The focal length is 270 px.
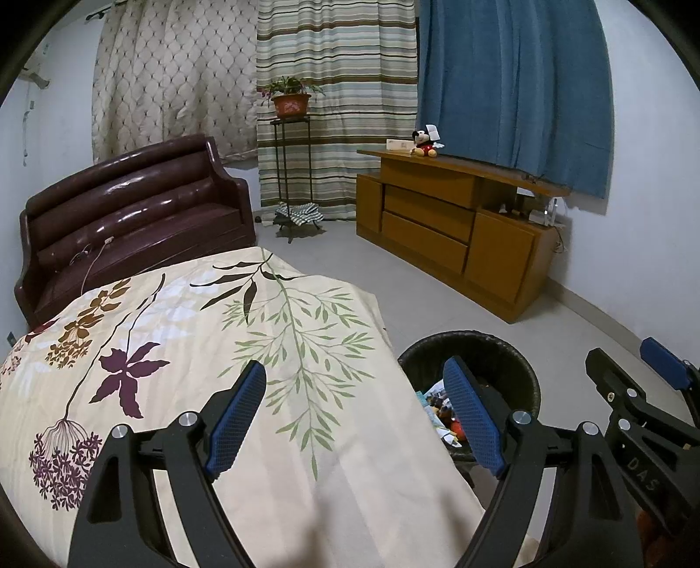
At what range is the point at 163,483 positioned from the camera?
14.1 centimetres

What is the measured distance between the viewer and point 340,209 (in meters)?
2.307

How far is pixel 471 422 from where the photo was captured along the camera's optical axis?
8.0cm

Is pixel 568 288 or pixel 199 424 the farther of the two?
pixel 568 288

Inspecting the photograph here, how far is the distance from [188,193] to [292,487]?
2.243m

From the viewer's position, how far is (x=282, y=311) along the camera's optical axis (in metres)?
0.344

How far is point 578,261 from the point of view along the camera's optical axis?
1191 mm

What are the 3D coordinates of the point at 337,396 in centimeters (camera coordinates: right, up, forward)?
(-1.5, -9.5, 23.8)

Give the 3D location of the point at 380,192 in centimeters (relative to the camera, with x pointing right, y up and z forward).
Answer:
(17.5, 67.0, 167.5)

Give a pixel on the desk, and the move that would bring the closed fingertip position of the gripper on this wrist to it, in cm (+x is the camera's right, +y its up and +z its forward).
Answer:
(183, 349), offset (-20.8, -3.4, 14.5)

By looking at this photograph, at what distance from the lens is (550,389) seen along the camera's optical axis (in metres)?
0.847

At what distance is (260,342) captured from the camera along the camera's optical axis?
298 mm

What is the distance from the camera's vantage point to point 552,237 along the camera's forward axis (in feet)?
3.469

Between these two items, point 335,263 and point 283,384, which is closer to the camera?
point 283,384

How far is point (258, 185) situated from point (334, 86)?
1.153 m

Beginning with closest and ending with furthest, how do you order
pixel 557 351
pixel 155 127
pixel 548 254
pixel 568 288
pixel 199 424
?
1. pixel 199 424
2. pixel 557 351
3. pixel 548 254
4. pixel 568 288
5. pixel 155 127

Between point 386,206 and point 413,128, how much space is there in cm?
85.4

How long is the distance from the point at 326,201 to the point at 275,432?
7.366 feet
